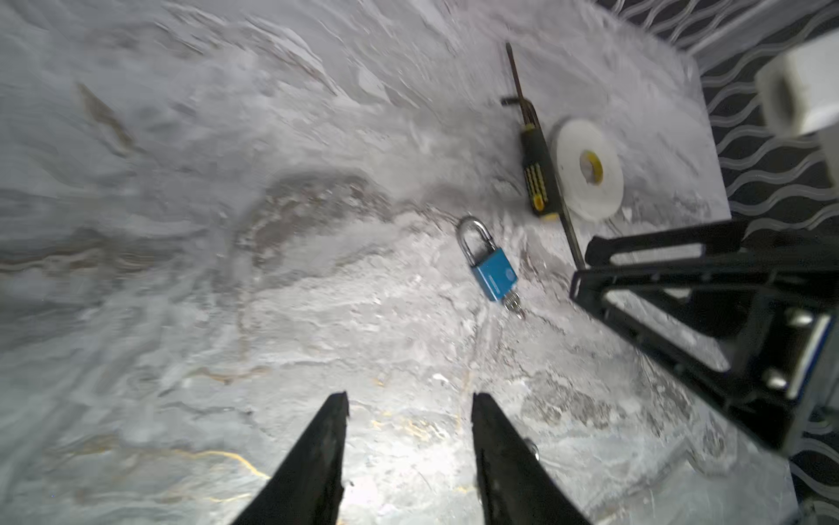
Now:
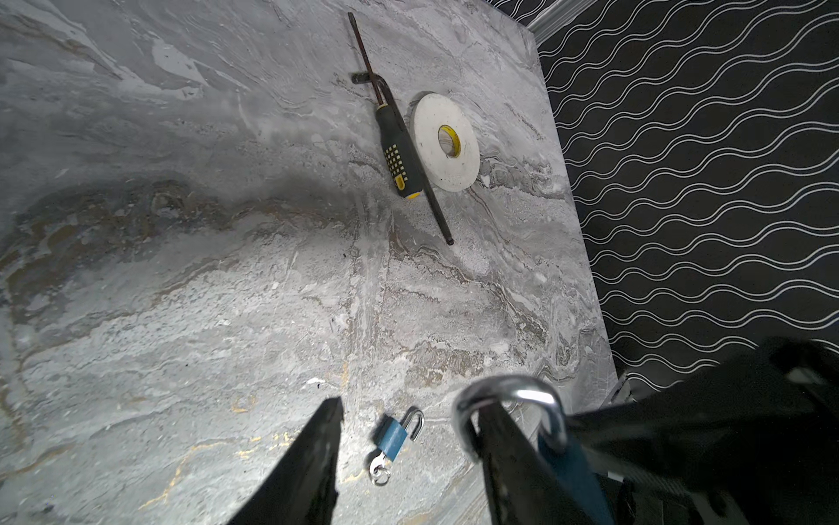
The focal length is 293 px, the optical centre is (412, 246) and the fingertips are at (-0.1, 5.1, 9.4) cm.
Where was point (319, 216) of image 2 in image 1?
[460, 223]
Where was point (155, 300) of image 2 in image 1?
[334, 269]
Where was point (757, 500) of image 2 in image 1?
out of view
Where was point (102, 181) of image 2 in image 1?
[315, 171]
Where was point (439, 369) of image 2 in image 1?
[558, 408]
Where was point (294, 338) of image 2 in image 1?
[427, 332]
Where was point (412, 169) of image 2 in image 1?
[551, 190]
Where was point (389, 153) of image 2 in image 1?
[530, 171]
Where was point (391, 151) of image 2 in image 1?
[532, 170]
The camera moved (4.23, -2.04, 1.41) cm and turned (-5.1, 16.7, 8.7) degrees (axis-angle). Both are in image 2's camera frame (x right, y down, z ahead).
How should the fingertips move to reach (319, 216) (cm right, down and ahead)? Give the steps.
In image 1: (460, 223)
Lens distortion: small
Corrected for the turn = (460, 223) rotated by (5.1, -16.7, -8.7) degrees = (368, 196)
Disparity in x = 368 - 319 = 49 px
Pixels from centre = 368 - 412 = -44 px
Depth = (focal length · move right - pixels from centre · move ahead) / disparity = (293 · 4.23 - (-44) · 1.41) / 49 = (1239.39 - (-62.04)) / 49 = 1301.43 / 49 = 26.6 cm
Right of the camera ≈ -8.4 cm
Down from the camera ≈ -2.5 cm
From the fingertips = (right, down, depth) - fingertips = (-8.4, -2.5, 26.6) - (-0.1, 5.1, 9.4) = (-8.3, -7.6, 17.2) cm
If I closed now, would that point be between the fingertips? no
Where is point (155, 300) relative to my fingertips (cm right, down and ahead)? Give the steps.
In image 1: (334, 269)
Lens distortion: small
Corrected for the turn = (334, 269) rotated by (5.1, -16.7, -8.7) degrees = (236, 264)
Disparity in x = 236 - 155 = 81 px
Pixels from centre = 236 - 412 = -176 px
Depth = (focal length · move right - pixels from centre · move ahead) / disparity = (293 · 4.23 - (-176) · 1.41) / 81 = (1239.39 - (-248.16)) / 81 = 1487.55 / 81 = 18.4 cm
Right of the camera ≈ -16.1 cm
Down from the camera ≈ 3.2 cm
From the fingertips = (right, down, depth) - fingertips = (-16.1, 3.2, 18.4) - (-0.1, 5.1, 9.4) = (-16.0, -1.9, 9.0) cm
If I closed now, would that point be between the fingertips? no
